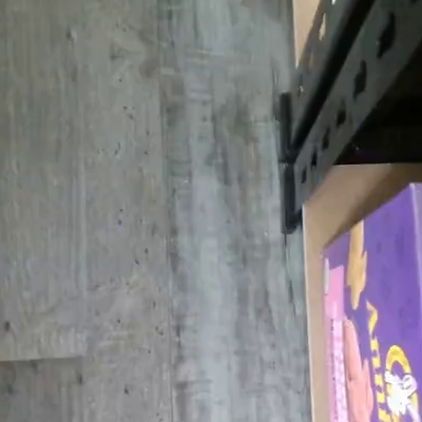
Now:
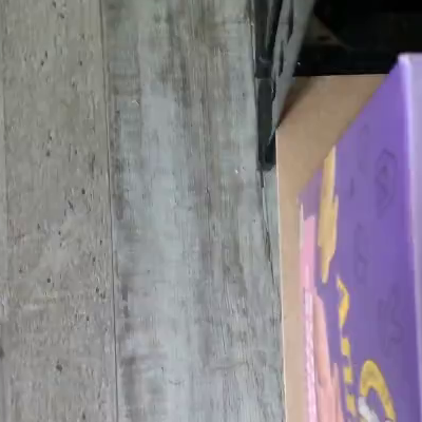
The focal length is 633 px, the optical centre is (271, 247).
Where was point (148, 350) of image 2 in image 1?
[196, 377]
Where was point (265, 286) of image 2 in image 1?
[289, 325]
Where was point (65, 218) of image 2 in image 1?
[132, 272]
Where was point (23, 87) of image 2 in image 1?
[101, 170]
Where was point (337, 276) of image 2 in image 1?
[366, 302]
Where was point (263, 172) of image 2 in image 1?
[287, 234]
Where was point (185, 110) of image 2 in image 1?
[225, 187]
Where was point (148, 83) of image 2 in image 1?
[197, 167]
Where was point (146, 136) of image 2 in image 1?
[195, 208]
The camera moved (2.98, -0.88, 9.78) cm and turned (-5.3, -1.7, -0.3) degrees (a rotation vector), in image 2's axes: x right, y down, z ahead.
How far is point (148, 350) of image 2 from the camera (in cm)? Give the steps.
In image 1: (196, 377)
Lens distortion: small
With the camera's turn undone = (196, 377) rotated by (5.3, 1.7, 0.3) degrees = (215, 316)
Parallax in x = 215 - 148 = 67 px
Pixels from centre = 215 - 271 = -56 px
Depth = (focal length * move right - pixels from centre * move ahead) / parallax = (633 * 2.98 - (-56) * 9.78) / 67 = (1886.34 - (-547.68)) / 67 = 2434.02 / 67 = 36.3 cm
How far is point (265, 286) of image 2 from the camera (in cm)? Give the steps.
In image 1: (289, 325)
Lens distortion: small
With the camera's turn undone = (289, 325) rotated by (5.3, 1.7, 0.3) degrees = (307, 266)
Parallax in x = 307 - 265 = 42 px
Pixels from centre = 307 - 271 = 36 px
Depth = (focal length * move right - pixels from centre * move ahead) / parallax = (633 * 2.98 - 36 * 9.78) / 42 = (1886.34 - 352.08) / 42 = 1534.26 / 42 = 36.5 cm
